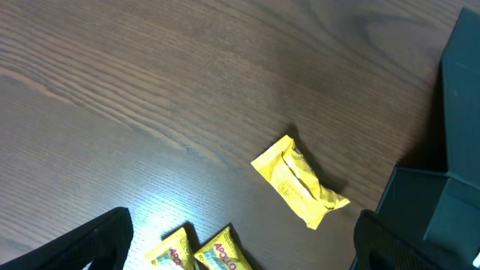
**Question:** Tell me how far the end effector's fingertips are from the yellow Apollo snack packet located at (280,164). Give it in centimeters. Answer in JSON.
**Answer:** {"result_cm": 19.9}

